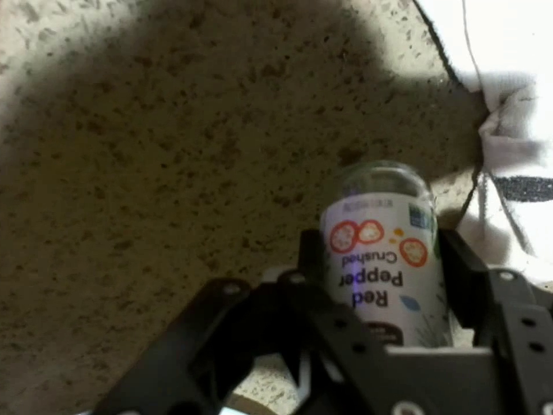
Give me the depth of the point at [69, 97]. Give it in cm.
about 19.5 cm
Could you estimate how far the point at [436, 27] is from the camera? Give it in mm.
about 189 mm
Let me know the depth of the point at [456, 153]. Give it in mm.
about 237 mm
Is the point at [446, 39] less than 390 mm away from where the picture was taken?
yep
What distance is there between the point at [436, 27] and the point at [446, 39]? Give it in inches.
about 0.3 in
